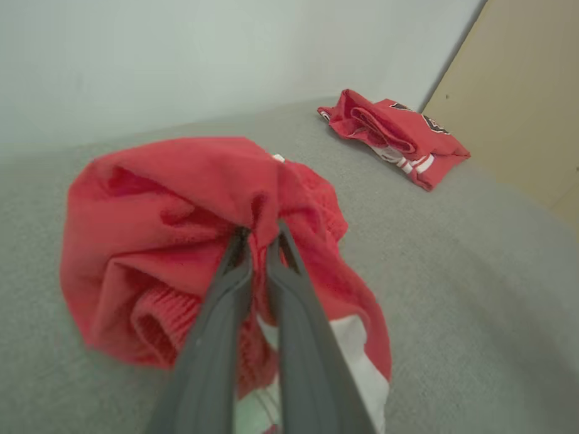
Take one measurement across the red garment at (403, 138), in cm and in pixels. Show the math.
Physical span ≈ 18.2 cm
Edges: (339, 98), (451, 168)
Apparent span = √((451 − 339)² + (168 − 98)²) = 132 px
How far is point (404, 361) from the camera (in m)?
0.20
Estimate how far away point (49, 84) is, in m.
0.37
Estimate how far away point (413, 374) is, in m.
0.19
